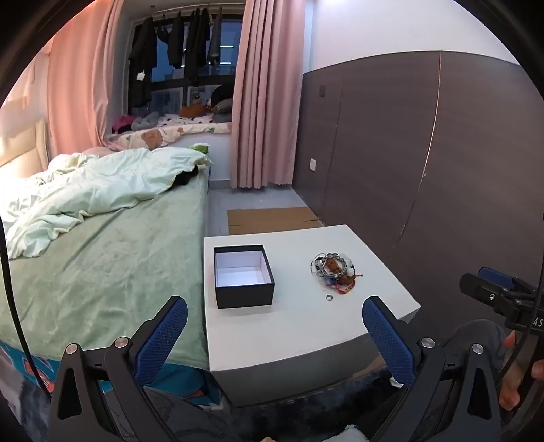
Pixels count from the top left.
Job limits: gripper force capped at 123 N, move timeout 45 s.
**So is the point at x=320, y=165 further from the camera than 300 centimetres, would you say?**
no

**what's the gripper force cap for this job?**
The gripper force is capped at 123 N.

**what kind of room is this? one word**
Bedroom

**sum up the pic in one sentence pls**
A gripper with dark blue pads is held over a white table with an open black box and a small pile of jewelry-like items, next to a bed with a green sheet.

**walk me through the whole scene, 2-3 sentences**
A wrist or gripper camera looks down on a white table holding an open black box with a white inside, a small pile of jewelry-like bands and beads, and a small ring-like item. A bed with a green sheet and a rumpled pale cover is on the left, and a dark panelled wall is on the right. At the back there's a window with pink curtains, dark clothes hanging in front of it and more fabric piled on the sill.

